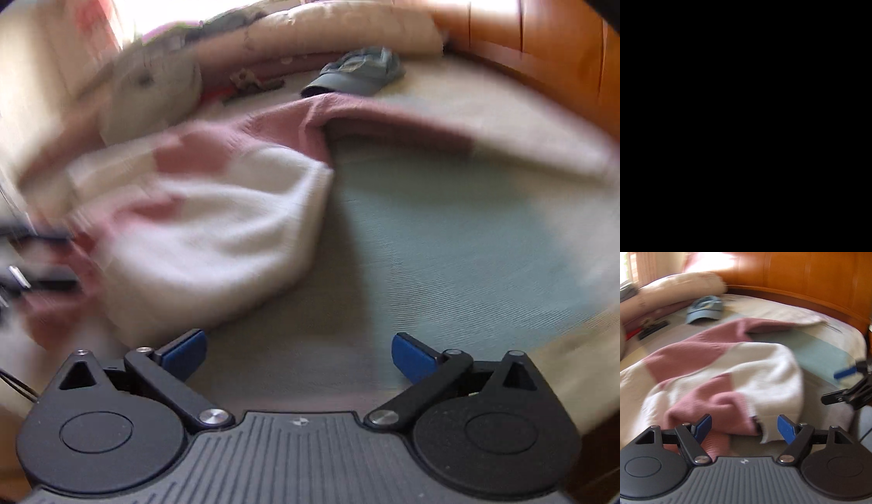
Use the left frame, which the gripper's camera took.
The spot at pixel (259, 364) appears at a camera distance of 18.1 cm.
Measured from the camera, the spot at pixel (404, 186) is 26.4 cm away.
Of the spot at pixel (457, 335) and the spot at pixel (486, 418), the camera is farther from the spot at pixel (457, 335).
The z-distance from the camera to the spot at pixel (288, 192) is 25.6 cm.
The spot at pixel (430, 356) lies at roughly 9.5 cm from the camera.
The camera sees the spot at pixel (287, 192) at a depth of 25.6 cm.
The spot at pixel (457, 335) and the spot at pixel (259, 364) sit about 13.0 cm from each other.
